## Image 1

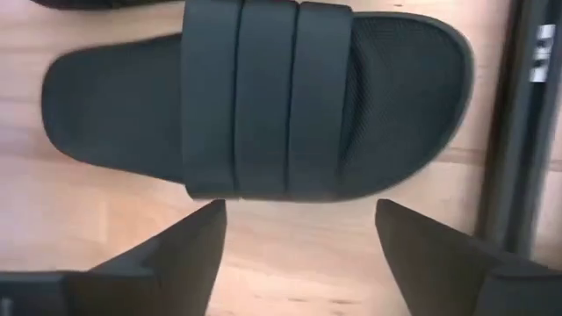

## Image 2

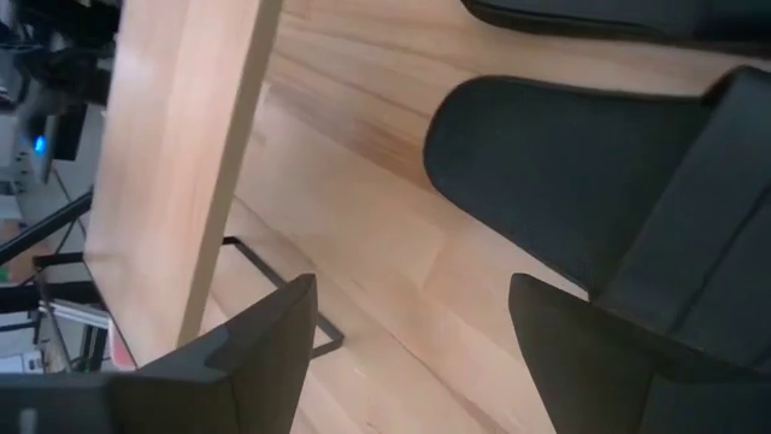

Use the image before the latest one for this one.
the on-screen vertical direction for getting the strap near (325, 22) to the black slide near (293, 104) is down
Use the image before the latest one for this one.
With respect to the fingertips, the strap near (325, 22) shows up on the right side of the frame.
